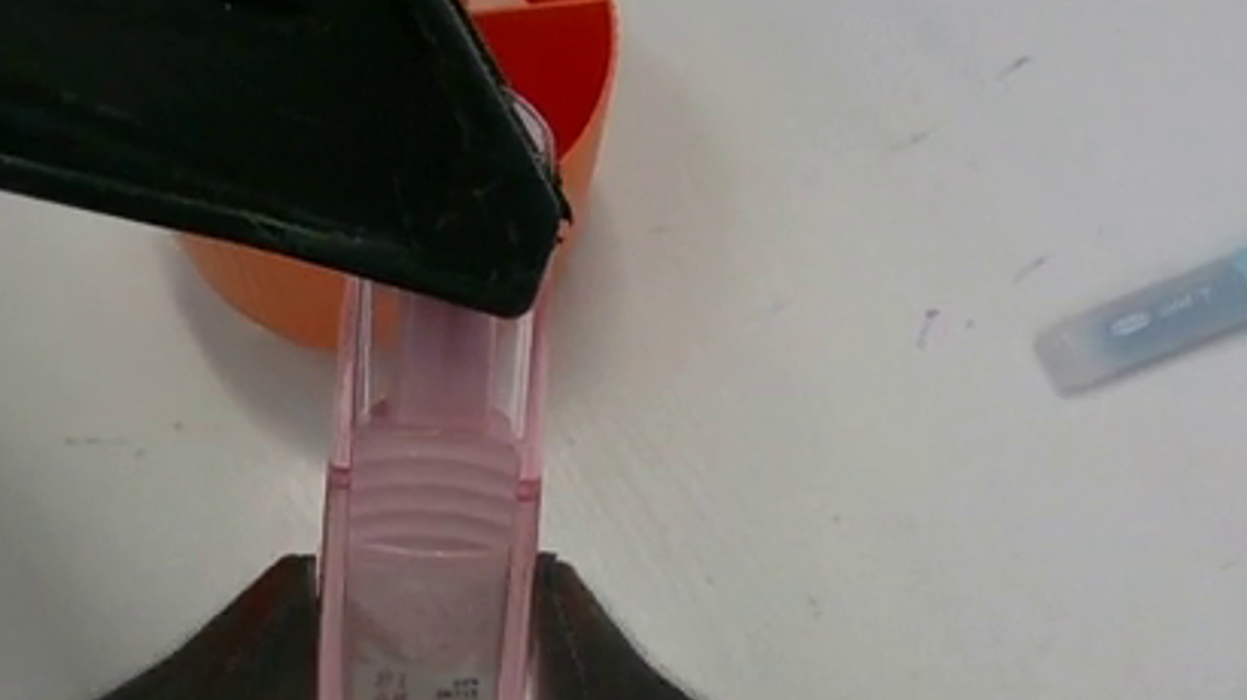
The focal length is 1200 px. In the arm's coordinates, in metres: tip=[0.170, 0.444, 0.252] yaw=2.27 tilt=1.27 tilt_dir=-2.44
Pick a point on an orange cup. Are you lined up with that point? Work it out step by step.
Orange cup: at (552, 35)
Going straight down, the gripper lands at: (420, 588)
Error right in the picture: about 0.028 m
Error up in the picture: about 0.207 m
Picture right, in the arm's axes = (cos(yaw), sin(yaw)) = (cos(2.27), sin(2.27)) = (-0.644, 0.765)
Picture up, in the arm's axes = (-sin(yaw), cos(yaw)) = (-0.765, -0.644)
Move = error right * picture right + error up * picture up = 0.028 * (-0.644, 0.765) + 0.207 * (-0.765, -0.644) = (-0.176, -0.112) m
Target = tip + move = (0.170, 0.444) + (-0.176, -0.112) = (-0.006, 0.332) m
Distance to move = sqrt((-0.176)^2 + (-0.112)^2) = 0.209 m
Lined up (within 0.02 m)? 0.209 >= 0.02, so no
